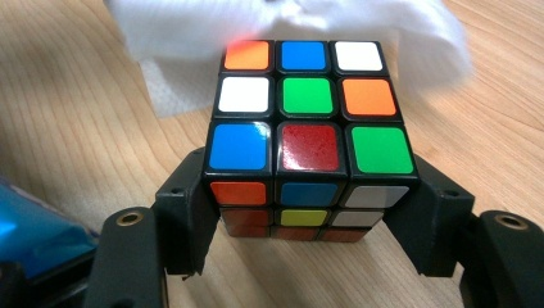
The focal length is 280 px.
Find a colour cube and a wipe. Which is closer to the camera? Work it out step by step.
Colour cube: at (308, 168), depth: about 6.6 cm
Wipe: at (178, 32), depth: about 10.7 cm
Comparison: 6.6 < 10.7
Closer to the camera: colour cube
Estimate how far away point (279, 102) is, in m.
0.077
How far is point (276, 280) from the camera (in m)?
0.109
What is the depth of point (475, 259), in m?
0.058
